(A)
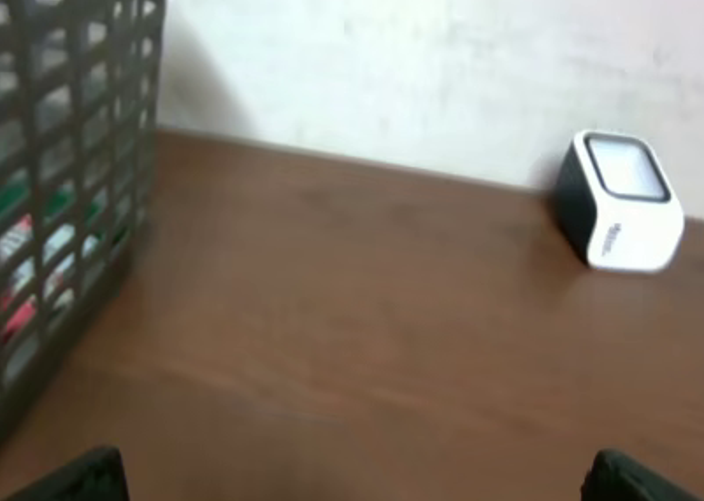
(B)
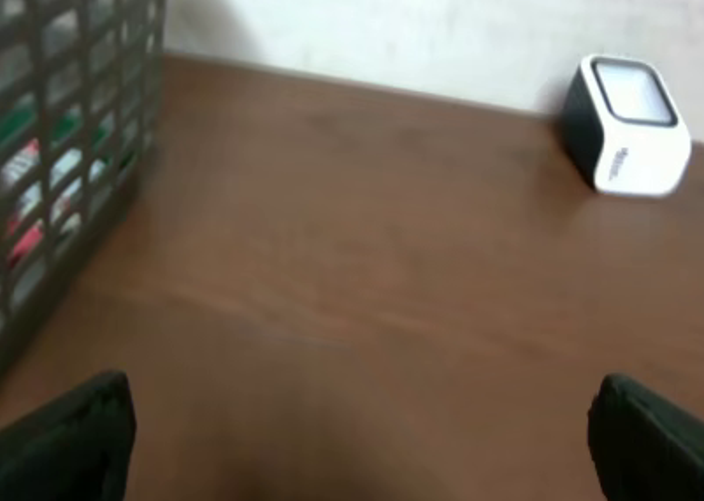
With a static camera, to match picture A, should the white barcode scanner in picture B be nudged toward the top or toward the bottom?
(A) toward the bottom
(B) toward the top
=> A
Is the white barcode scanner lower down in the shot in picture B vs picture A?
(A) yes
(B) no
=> B
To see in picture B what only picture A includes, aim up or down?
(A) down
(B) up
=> B
